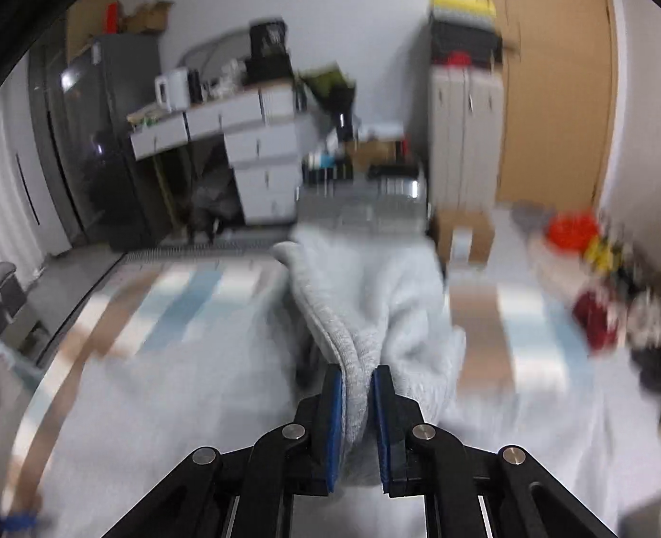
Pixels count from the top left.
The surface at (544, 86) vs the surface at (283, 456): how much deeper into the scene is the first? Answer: 36.6 in
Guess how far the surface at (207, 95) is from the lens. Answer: 42.0 in
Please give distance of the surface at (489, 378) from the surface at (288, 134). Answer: 43.5 in
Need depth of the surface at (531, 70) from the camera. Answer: 38.0 in
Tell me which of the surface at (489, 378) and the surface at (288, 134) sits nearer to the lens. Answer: The surface at (489, 378)
